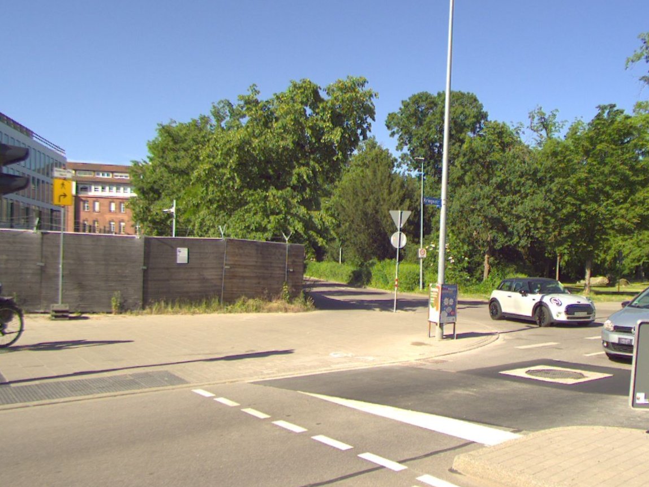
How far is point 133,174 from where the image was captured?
72.5 m

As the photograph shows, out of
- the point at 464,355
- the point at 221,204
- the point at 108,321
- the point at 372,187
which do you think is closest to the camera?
the point at 464,355

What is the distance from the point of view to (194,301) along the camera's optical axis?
16754mm

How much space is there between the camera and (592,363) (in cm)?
966

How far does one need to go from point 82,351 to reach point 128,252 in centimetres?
640

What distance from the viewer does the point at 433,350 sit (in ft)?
36.4

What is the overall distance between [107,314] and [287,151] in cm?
805

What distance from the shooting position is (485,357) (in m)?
10.3

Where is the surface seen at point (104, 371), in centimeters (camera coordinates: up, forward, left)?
(-180, 831, 320)

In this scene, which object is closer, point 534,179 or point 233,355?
point 233,355

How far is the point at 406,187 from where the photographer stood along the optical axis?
50994mm

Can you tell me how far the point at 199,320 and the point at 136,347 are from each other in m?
4.34

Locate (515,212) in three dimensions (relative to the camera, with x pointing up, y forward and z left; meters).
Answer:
(1.79, 33.81, -11.67)

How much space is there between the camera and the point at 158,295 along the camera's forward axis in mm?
16204

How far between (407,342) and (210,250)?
7.45 metres

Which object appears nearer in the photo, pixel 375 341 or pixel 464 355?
pixel 464 355

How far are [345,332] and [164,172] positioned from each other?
28.6 m

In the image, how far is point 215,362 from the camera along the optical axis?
931cm

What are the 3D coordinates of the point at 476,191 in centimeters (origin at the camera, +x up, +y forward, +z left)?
(297, 3320, -909)

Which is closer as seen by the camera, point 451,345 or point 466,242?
point 451,345

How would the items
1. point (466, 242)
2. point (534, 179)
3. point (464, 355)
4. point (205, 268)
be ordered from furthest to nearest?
point (466, 242) → point (534, 179) → point (205, 268) → point (464, 355)

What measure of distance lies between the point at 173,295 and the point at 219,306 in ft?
4.68

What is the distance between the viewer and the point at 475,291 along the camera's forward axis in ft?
113
